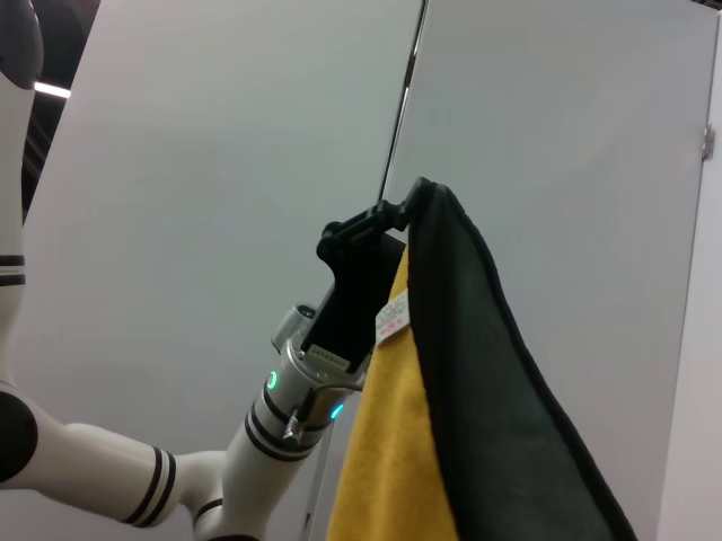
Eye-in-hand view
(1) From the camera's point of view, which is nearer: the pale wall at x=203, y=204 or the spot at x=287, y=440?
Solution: The spot at x=287, y=440
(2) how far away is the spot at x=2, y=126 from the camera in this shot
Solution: Roughly 43.6 centimetres
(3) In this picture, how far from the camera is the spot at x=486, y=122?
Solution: Roughly 85.4 centimetres
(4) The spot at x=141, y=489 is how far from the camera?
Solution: Roughly 49.6 centimetres
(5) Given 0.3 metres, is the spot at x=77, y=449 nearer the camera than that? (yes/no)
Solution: No
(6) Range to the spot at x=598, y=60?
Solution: Roughly 90.1 centimetres
